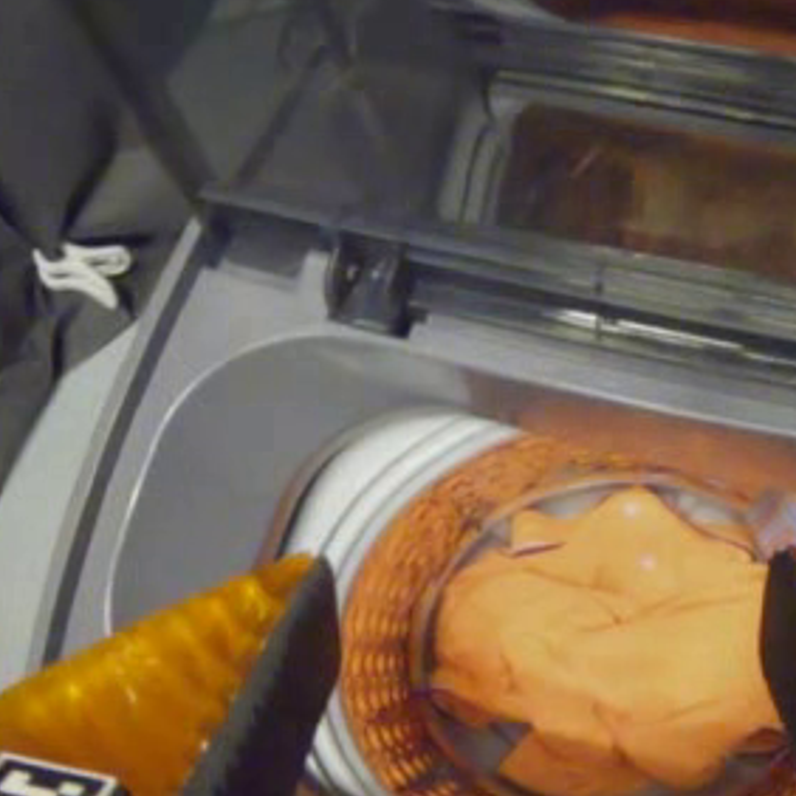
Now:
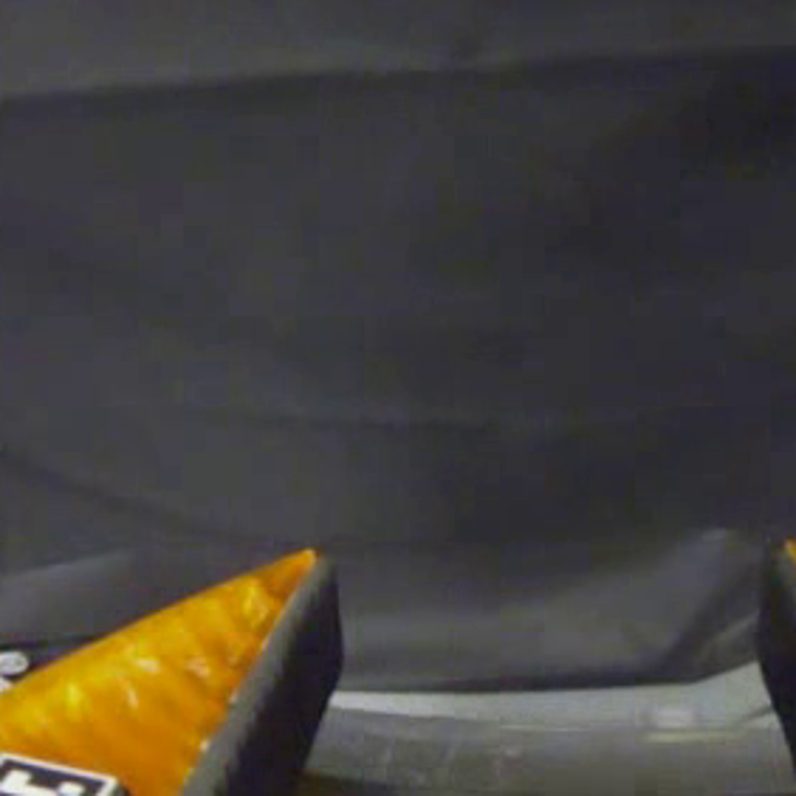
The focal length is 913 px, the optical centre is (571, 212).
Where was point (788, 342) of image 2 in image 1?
out of view
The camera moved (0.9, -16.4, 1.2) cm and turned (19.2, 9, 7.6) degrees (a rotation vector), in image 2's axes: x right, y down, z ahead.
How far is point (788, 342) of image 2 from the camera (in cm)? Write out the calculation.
In image 1: out of view, so can't triangulate
Depth by eye ≈ 52.4 cm
